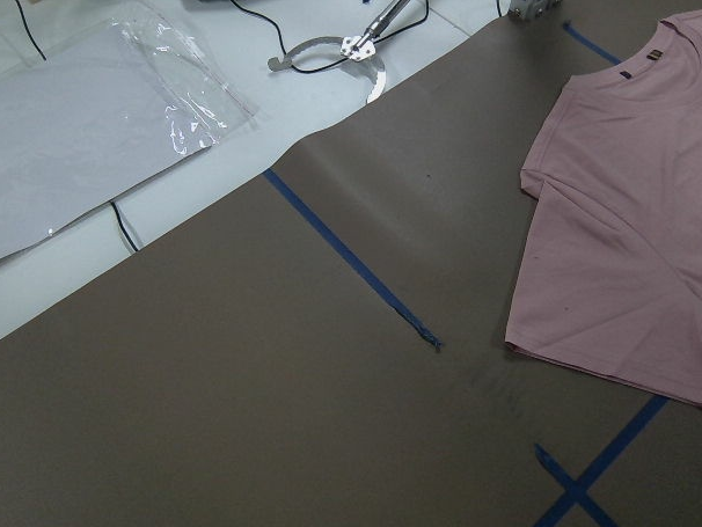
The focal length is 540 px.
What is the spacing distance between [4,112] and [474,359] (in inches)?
27.69

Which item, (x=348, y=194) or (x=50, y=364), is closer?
(x=50, y=364)

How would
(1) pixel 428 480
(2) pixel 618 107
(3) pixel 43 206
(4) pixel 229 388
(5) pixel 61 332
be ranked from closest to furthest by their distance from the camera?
(1) pixel 428 480
(4) pixel 229 388
(5) pixel 61 332
(2) pixel 618 107
(3) pixel 43 206

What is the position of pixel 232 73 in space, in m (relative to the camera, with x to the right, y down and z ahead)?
(-0.170, -0.272, 0.774)

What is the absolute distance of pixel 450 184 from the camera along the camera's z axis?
0.538 m

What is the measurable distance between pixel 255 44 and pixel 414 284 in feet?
1.667

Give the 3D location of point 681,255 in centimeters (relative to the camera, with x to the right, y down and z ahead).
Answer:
(30.4, -0.7, 48.9)

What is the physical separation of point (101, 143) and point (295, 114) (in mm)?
258

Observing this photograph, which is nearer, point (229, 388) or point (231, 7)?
point (229, 388)

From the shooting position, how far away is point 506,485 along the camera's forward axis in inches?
15.88

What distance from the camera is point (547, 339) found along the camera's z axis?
1.490 ft

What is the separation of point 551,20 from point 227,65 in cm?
44.3

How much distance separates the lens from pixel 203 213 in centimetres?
53.0

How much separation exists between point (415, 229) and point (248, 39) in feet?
1.551

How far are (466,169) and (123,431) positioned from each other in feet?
1.293

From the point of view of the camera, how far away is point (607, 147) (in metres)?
0.553

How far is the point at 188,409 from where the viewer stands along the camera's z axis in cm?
44.0

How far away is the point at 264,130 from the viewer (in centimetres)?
72.0

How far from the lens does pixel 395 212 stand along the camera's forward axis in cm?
52.4

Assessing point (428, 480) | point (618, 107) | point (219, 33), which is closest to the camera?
point (428, 480)

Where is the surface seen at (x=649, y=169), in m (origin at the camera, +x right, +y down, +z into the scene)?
(0.301, -0.095, 0.538)

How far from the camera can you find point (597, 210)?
51.6 centimetres

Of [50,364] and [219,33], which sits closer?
[50,364]
